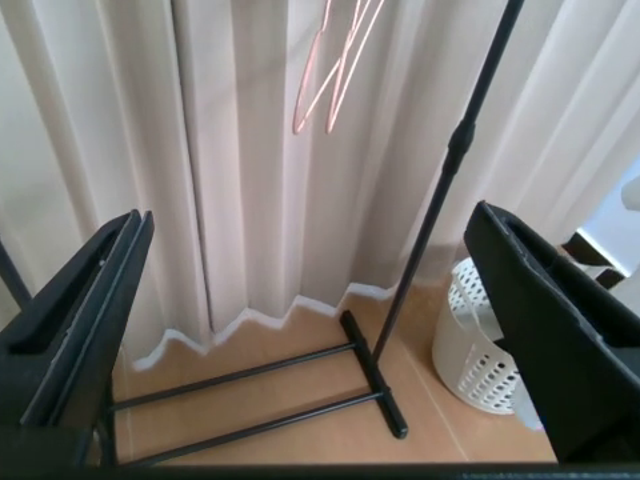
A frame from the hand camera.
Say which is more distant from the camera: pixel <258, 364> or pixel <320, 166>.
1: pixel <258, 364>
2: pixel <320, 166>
1
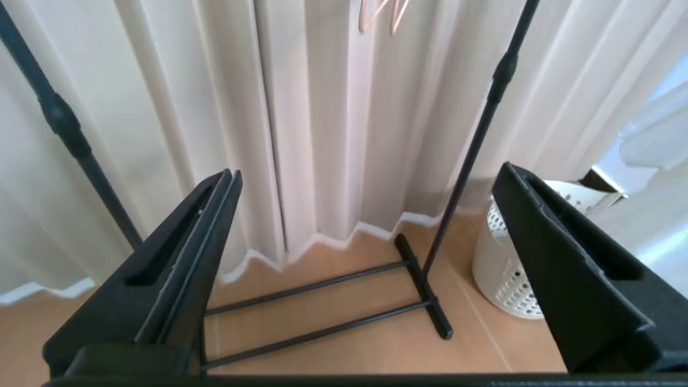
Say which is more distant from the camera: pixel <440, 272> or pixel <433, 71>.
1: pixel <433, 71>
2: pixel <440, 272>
2
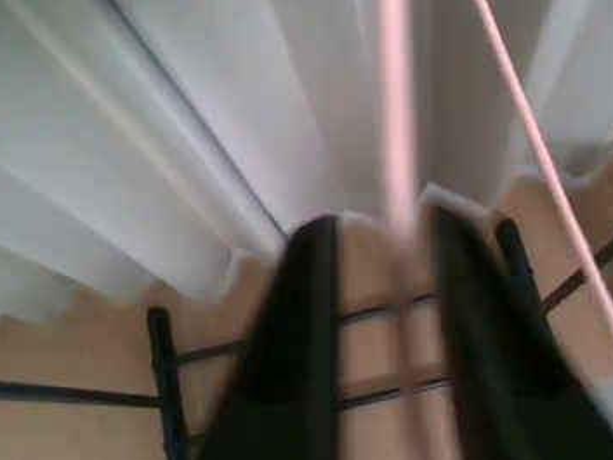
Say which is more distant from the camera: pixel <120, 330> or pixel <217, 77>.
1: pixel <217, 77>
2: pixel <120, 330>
2
